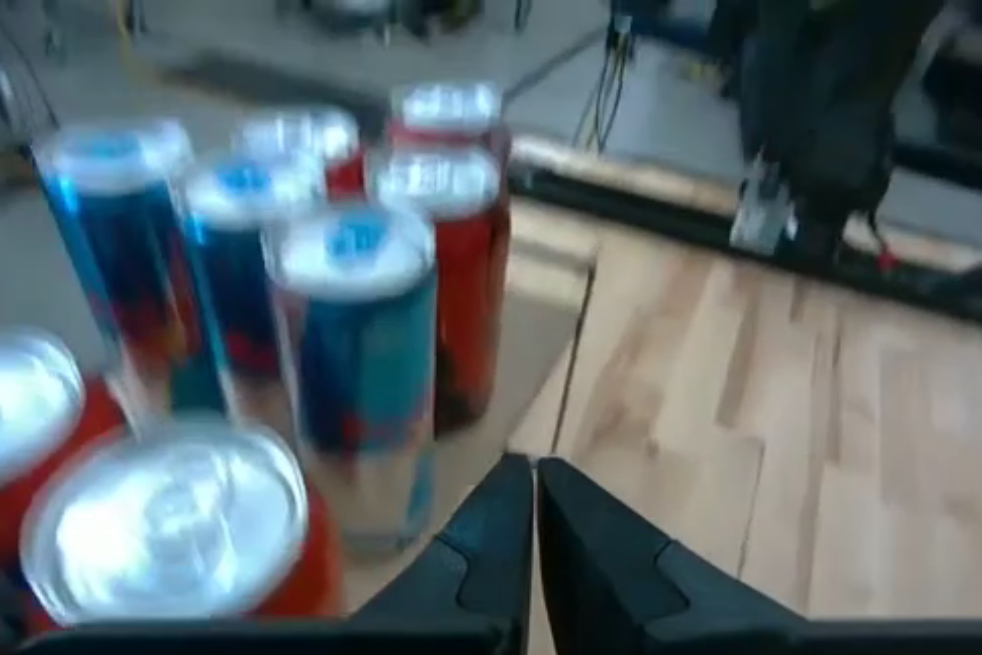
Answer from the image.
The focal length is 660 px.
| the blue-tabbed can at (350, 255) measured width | 5 cm |
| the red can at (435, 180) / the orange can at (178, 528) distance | 17 cm |
